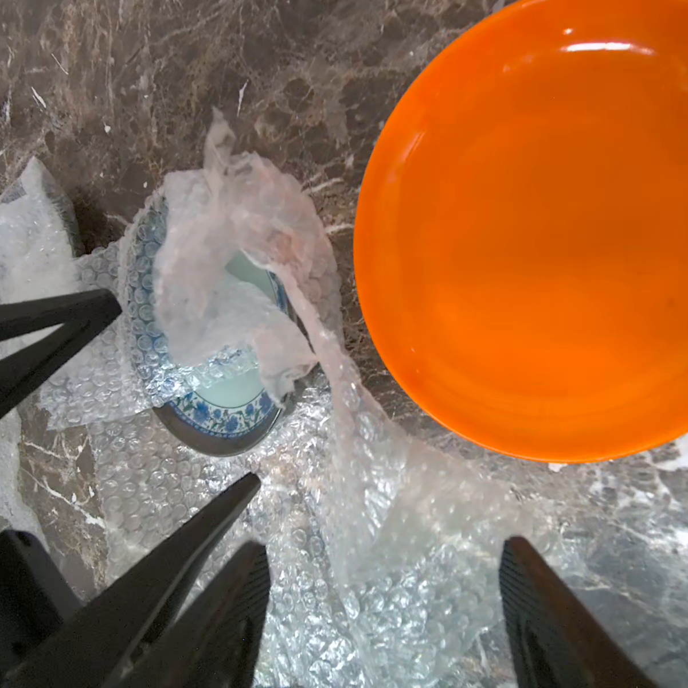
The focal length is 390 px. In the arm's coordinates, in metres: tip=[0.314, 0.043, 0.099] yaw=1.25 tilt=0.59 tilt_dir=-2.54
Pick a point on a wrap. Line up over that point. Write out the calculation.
Wrap: at (370, 595)
Where the gripper would land: (479, 437)
Offset right in the picture ≈ -0.059 m
Offset up in the picture ≈ -0.098 m
Picture right, in the arm's axes = (cos(yaw), sin(yaw)) = (cos(1.25), sin(1.25)) = (0.315, 0.949)
Picture up, in the arm's axes = (-sin(yaw), cos(yaw)) = (-0.949, 0.315)
Move = offset right × picture right + offset up × picture up = -0.059 × (0.315, 0.949) + (-0.098) × (-0.949, 0.315) = (0.074, -0.087) m
New position = tip + move = (0.314, 0.043) + (0.074, -0.087) = (0.388, -0.044) m
Length of the move = √(0.074² + (-0.087)²) = 0.114 m
Already lined up (within 0.02 m)? 0.114 ≥ 0.02, so no
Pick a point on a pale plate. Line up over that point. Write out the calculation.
Pale plate: at (228, 385)
Where the gripper would land: (479, 437)
Offset right in the picture ≈ -0.160 m
Offset up in the picture ≈ 0.005 m
Picture right, in the arm's axes = (cos(yaw), sin(yaw)) = (cos(1.25), sin(1.25)) = (0.315, 0.949)
Picture up, in the arm's axes = (-sin(yaw), cos(yaw)) = (-0.949, 0.315)
Move = offset right × picture right + offset up × picture up = -0.160 × (0.315, 0.949) + 0.005 × (-0.949, 0.315) = (-0.055, -0.150) m
New position = tip + move = (0.314, 0.043) + (-0.055, -0.150) = (0.259, -0.107) m
Length of the move = √((-0.055)² + (-0.150)²) = 0.160 m
Already lined up (within 0.02 m)? 0.160 ≥ 0.02, so no
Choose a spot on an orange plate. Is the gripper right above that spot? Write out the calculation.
Orange plate: at (591, 239)
Where the gripper would land: (479, 437)
Offset right in the picture ≈ 0.040 m
Offset up in the picture ≈ 0.080 m
Picture right, in the arm's axes = (cos(yaw), sin(yaw)) = (cos(1.25), sin(1.25)) = (0.315, 0.949)
Picture up, in the arm's axes = (-sin(yaw), cos(yaw)) = (-0.949, 0.315)
Move = offset right × picture right + offset up × picture up = 0.040 × (0.315, 0.949) + 0.080 × (-0.949, 0.315) = (-0.063, 0.063) m
New position = tip + move = (0.314, 0.043) + (-0.063, 0.063) = (0.251, 0.106) m
Length of the move = √((-0.063)² + 0.063²) = 0.089 m
Lined up (within 0.02 m)? 0.089 ≥ 0.02, so no
